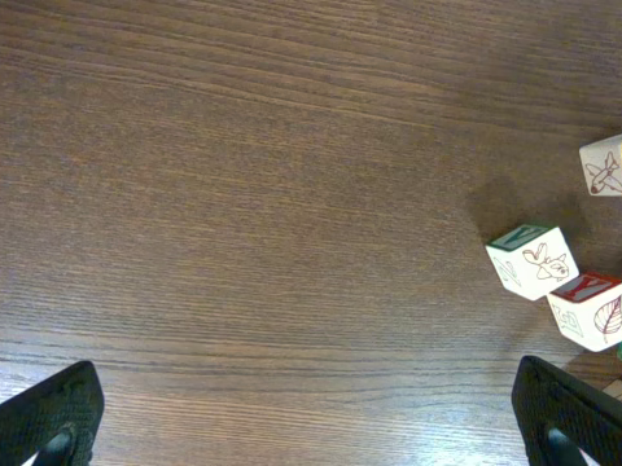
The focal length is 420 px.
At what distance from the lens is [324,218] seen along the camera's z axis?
24.1 centimetres

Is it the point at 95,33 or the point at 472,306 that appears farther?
the point at 472,306

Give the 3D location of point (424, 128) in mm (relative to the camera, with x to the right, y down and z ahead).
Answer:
(64, -59, 239)

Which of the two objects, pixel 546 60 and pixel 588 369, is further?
pixel 588 369

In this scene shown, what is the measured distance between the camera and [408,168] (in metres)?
0.241

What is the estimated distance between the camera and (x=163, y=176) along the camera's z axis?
0.763ft

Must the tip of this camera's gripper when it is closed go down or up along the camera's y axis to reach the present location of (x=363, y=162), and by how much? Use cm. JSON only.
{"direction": "up", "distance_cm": 7.4}

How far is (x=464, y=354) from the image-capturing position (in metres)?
0.255

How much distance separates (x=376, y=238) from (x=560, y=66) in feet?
0.477

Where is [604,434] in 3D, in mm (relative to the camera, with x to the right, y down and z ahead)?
(48, 33, 68)

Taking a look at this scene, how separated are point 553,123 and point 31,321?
1.054 feet

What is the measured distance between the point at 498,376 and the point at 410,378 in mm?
56

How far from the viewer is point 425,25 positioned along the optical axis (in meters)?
0.233

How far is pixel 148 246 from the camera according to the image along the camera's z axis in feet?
0.775

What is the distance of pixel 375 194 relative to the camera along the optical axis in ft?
0.792

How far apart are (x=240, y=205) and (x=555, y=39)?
20.3 centimetres

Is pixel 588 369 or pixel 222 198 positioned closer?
pixel 222 198

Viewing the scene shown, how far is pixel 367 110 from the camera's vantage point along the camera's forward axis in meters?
0.236

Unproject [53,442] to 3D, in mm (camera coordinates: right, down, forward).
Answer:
(-50, 41, 81)

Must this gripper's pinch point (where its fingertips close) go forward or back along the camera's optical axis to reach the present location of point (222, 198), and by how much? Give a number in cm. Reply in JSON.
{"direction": "forward", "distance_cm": 14.1}

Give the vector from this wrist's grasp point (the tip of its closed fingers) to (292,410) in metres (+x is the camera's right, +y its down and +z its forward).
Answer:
(-0.010, 0.073, 0.157)

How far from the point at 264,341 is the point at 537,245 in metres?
0.158

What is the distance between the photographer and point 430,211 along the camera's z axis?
24.5 cm

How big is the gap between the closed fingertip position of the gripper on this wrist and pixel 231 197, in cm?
15.7

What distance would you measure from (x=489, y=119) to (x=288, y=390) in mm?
197
